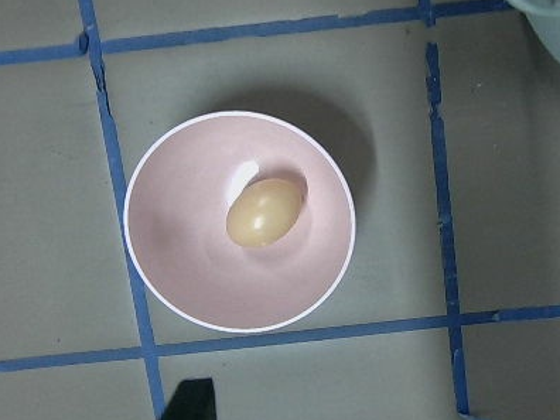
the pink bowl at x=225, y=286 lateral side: left
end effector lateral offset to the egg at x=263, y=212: left 3.2 in
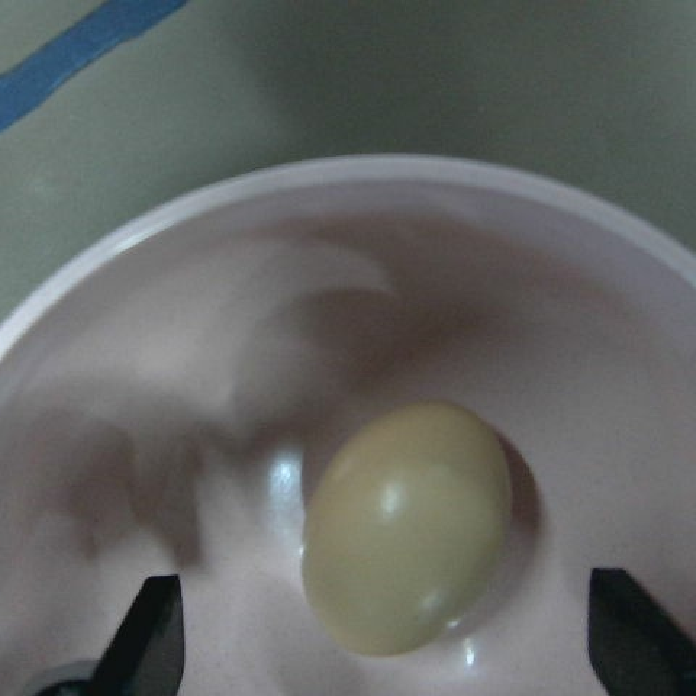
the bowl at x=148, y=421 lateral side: left
